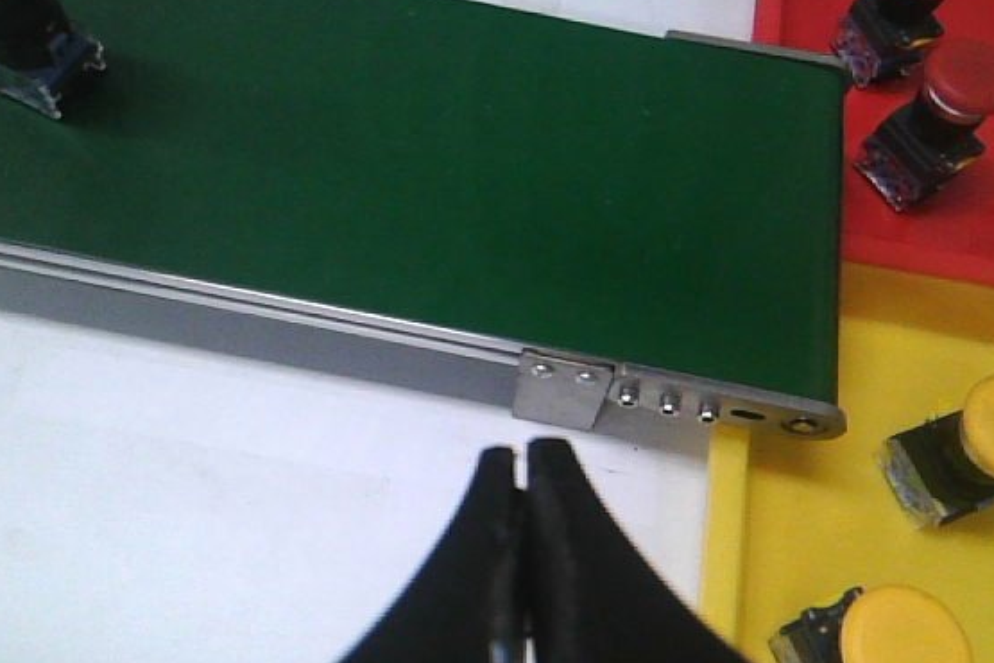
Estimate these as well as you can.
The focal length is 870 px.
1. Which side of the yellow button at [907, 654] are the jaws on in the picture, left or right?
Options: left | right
left
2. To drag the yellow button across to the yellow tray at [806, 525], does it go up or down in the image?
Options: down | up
up
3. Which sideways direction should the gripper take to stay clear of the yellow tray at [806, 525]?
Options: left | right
left
